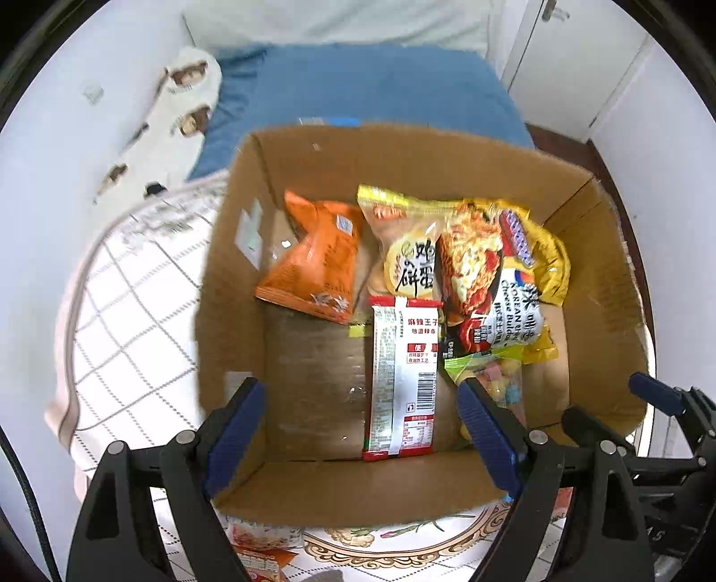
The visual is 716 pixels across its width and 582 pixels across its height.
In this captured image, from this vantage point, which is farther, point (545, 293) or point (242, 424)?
point (545, 293)

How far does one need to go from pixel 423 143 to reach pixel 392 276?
0.350 ft

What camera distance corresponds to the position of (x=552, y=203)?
0.23 metres

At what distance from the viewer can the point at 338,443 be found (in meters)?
0.20

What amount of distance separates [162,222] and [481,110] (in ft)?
3.21

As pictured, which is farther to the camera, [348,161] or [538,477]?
[348,161]

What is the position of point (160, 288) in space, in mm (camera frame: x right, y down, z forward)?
(-187, -13, 208)

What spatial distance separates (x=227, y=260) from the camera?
6.06 inches

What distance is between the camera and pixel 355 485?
14.8 centimetres

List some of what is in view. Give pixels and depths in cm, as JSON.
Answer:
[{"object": "egg-biscuit bag", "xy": [402, 250], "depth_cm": 20.7}, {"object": "yellow bag", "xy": [550, 259], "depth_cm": 21.4}, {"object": "red-and-white strip pack", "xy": [402, 381], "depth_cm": 20.8}, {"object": "noodle pack", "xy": [487, 286], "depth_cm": 21.2}, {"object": "box", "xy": [402, 151], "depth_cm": 19.0}, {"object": "blue pillow", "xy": [358, 85], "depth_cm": 73.7}]

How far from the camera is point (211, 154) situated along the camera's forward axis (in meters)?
0.66

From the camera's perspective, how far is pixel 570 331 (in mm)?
238

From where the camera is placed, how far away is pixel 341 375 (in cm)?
21.8

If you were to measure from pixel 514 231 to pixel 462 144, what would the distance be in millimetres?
96

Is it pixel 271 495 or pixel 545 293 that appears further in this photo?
pixel 545 293

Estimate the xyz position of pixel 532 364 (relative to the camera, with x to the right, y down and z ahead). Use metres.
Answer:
(0.170, 0.062, 0.233)

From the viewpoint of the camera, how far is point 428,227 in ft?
0.70

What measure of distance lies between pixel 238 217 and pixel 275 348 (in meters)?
0.11
